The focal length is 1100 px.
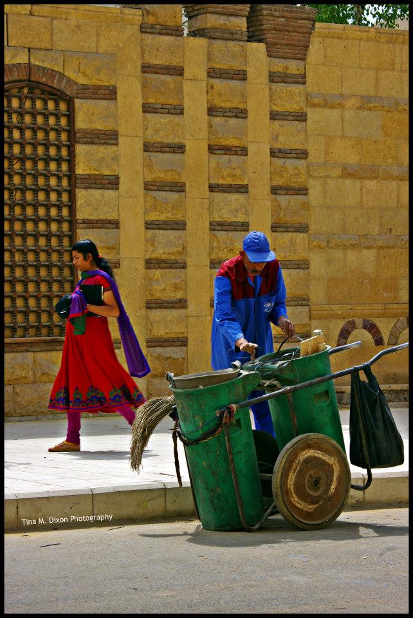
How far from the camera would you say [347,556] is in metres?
6.12

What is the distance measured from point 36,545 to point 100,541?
15.5 inches

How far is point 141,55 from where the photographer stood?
46.8ft

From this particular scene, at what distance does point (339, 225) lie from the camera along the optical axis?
15617 mm

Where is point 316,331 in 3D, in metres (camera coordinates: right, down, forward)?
(0.74, 0.15, 7.38)

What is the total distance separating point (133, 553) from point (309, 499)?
48.4 inches

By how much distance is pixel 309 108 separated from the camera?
15414mm

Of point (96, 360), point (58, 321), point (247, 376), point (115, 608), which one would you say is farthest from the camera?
point (58, 321)

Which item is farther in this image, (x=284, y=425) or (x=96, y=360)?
(x=96, y=360)

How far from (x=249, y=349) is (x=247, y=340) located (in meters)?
0.79

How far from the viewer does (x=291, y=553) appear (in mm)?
6246

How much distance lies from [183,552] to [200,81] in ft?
30.7

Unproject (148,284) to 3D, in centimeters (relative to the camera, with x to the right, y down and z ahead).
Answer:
(-75, -32, 1425)

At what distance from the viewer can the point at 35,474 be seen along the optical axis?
8.52 metres

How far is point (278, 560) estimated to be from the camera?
6051 mm

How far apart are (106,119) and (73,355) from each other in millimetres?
4563

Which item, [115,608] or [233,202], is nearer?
[115,608]

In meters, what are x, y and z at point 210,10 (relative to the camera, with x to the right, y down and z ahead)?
(0.05, -3.99, 14.73)

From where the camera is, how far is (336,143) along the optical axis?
15609mm

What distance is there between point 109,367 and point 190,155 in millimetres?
4849

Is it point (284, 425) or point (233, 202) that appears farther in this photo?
point (233, 202)

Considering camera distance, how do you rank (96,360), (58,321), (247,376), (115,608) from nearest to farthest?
(115,608) < (247,376) < (96,360) < (58,321)

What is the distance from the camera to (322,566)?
19.2ft
